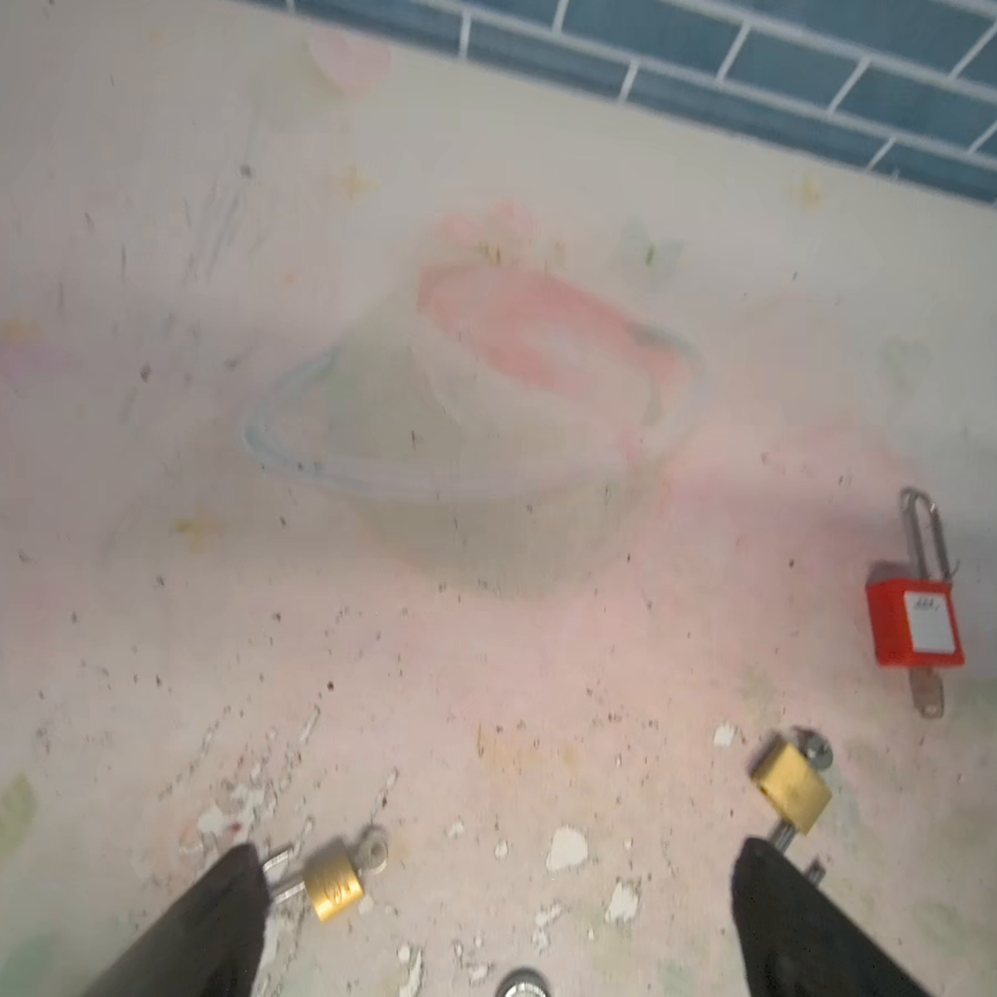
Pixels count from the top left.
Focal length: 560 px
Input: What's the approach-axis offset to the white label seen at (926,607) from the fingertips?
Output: 20.4 cm
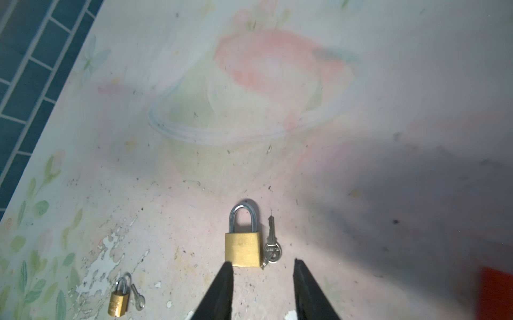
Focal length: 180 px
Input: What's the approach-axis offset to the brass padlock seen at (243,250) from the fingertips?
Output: 5.2 cm
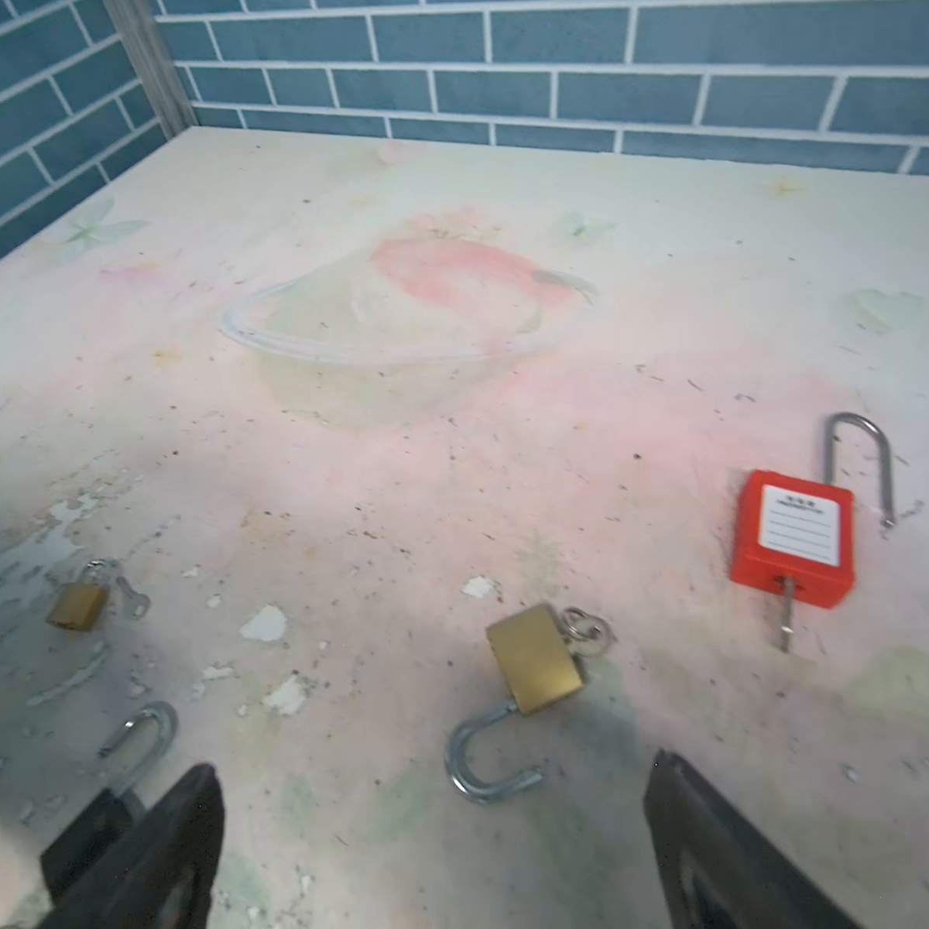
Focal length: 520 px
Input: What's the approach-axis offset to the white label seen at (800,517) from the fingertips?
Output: 12.4 cm
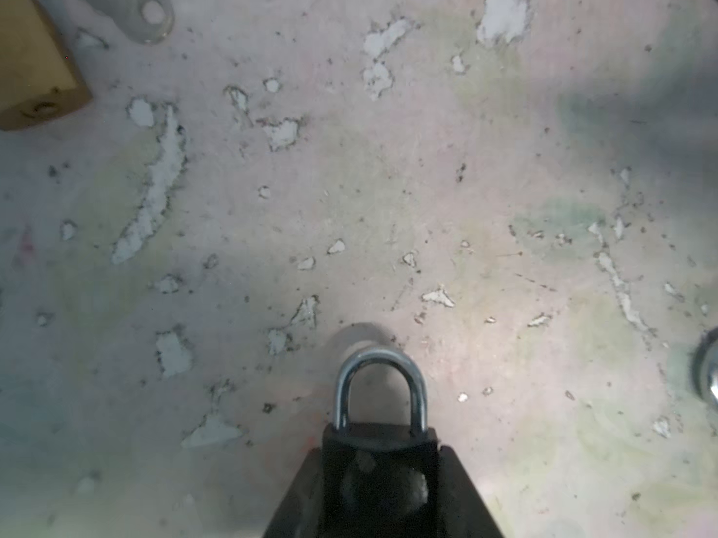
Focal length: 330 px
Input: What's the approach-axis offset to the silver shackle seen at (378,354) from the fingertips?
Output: 1.4 cm
